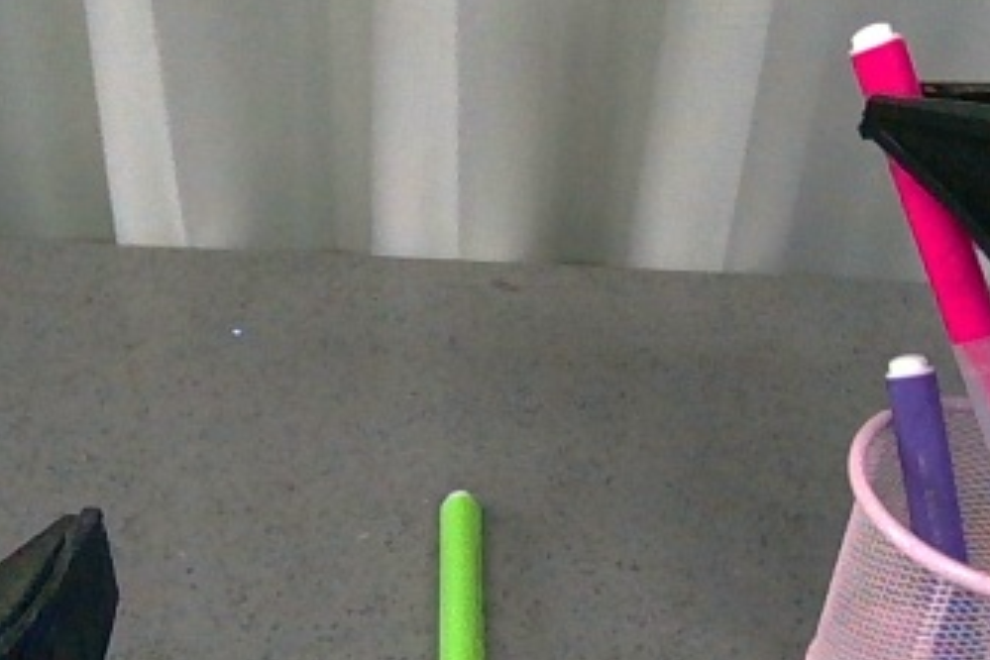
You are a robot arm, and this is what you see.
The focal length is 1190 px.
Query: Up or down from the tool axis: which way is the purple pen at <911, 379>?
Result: down
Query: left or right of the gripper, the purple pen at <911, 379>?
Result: right
